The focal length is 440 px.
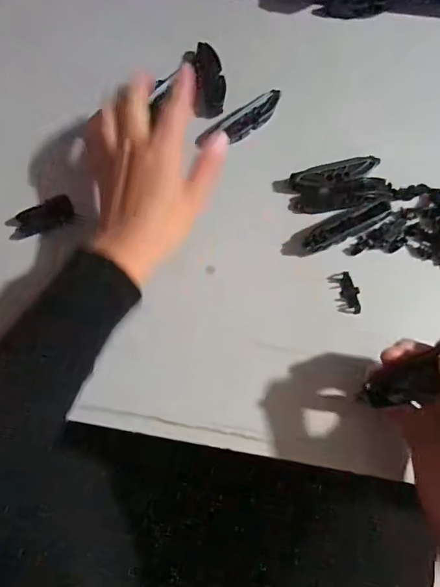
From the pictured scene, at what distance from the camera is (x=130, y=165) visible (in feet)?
1.009

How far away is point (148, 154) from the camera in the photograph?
302 millimetres

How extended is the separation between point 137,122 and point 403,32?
0.667m

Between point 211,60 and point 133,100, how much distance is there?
5.12 inches

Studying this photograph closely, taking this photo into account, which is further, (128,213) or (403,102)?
(403,102)

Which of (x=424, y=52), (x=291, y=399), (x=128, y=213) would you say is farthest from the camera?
(x=424, y=52)

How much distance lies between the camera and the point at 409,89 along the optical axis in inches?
31.05

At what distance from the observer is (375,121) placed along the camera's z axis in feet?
2.748

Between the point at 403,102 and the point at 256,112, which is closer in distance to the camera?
the point at 256,112

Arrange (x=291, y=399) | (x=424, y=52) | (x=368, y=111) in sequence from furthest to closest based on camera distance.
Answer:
(x=368, y=111) → (x=424, y=52) → (x=291, y=399)

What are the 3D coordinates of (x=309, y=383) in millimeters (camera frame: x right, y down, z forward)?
(68, 68, 335)

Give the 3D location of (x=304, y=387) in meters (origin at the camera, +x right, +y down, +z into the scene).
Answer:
(0.064, 0.072, 0.335)

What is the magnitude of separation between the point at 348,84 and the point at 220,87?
0.537m

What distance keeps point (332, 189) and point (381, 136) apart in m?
0.549

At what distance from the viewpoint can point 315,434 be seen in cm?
32.5

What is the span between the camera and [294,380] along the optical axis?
33.7cm

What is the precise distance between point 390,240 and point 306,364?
5.06 inches

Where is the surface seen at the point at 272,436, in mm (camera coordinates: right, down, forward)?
(39, 106, 326)

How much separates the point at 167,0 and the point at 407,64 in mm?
431

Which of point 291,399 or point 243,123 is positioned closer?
point 291,399

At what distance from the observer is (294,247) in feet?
1.200

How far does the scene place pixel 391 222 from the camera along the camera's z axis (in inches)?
14.68

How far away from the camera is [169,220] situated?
0.312 metres
